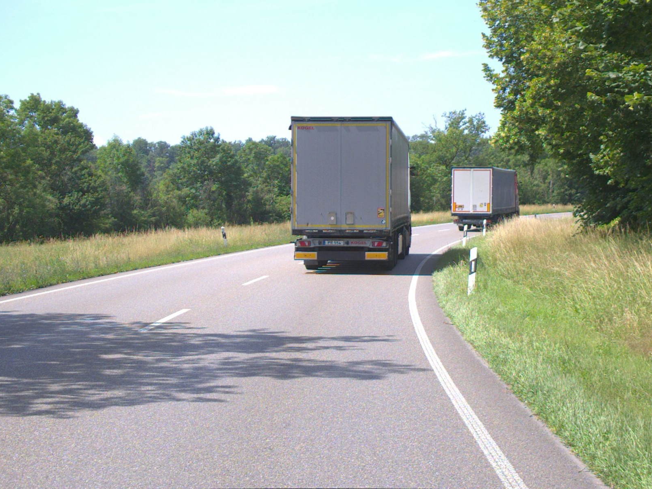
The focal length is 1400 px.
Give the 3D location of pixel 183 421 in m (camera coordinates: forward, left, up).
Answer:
(10.40, 1.06, -1.31)

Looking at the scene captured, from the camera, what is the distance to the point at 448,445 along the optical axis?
9465 mm

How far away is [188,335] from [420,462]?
9.15 meters

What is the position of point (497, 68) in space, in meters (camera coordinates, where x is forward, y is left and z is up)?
(32.53, -3.98, 4.07)

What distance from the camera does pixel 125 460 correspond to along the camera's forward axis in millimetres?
8737

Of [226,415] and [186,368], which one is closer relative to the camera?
[226,415]

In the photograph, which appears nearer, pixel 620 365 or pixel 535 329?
pixel 620 365

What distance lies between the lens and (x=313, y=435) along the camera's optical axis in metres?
9.81

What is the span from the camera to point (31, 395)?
11.8 meters

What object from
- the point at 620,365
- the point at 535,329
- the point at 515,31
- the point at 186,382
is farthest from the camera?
the point at 515,31

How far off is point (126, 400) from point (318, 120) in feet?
76.7

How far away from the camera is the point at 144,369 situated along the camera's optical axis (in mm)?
13989

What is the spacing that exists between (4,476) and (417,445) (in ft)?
9.20

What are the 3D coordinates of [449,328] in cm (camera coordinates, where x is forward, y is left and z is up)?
(1905, -169, -114)

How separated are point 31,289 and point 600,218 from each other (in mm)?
22100

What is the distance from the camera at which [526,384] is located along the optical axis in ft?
40.4

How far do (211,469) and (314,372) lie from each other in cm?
520

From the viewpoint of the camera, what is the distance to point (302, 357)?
15.1 metres

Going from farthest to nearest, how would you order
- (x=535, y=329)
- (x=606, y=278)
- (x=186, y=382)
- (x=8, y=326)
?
(x=606, y=278)
(x=8, y=326)
(x=535, y=329)
(x=186, y=382)

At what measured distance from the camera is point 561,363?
13308 mm

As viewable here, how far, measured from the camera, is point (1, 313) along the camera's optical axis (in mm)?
21591

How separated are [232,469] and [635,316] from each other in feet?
35.2

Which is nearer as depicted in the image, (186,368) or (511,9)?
(186,368)
